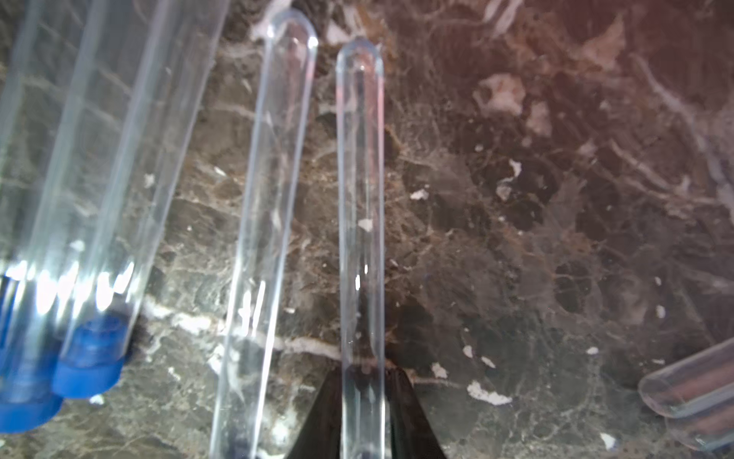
**Question:** Looking down the gripper's axis, how far ahead of the tips is the marble, in cm?
**Answer:** ~3.2 centimetres

**Question:** What is the remaining forward travel for the fingers to reach the test tube at pixel [360, 74], in cm?
**Answer:** ~3.0 centimetres

**Question:** How much should the hand move in the plane normal to the approach direction to point right at the test tube at pixel [360, 74], in cm?
**Answer:** left 0.2 centimetres, then up 9.4 centimetres

**Question:** How far do the arm's fingertips sit from the blue stopper at pixel [90, 365], in cm?
**Answer:** ~8.7 centimetres

**Question:** In the wrist image, what vertical offset does the marble have from the end effector's pointing axis, in cm?
**Answer:** up 8.5 centimetres

**Question:** Looking at the image, is the marble situated on the gripper's left or right?
**Answer:** right

